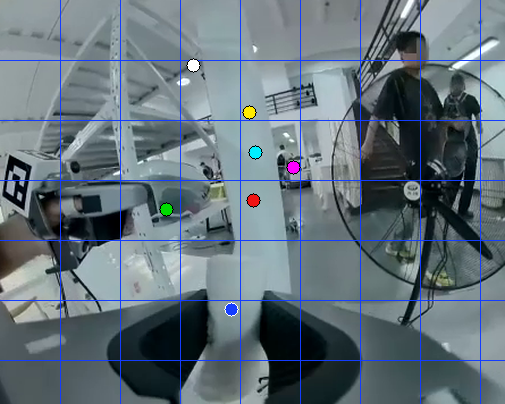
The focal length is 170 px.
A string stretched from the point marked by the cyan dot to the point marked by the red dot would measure 21 centimeters.
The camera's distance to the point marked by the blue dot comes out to 8 centimeters.
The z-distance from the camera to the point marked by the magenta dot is 526 centimeters.
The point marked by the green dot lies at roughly 57 centimeters from the camera.
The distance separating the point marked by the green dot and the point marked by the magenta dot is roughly 508 centimeters.
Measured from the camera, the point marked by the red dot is 79 centimeters away.
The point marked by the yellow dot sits 71 centimeters from the camera.
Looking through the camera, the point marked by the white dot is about 83 centimeters away.
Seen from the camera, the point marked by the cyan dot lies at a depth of 74 centimeters.
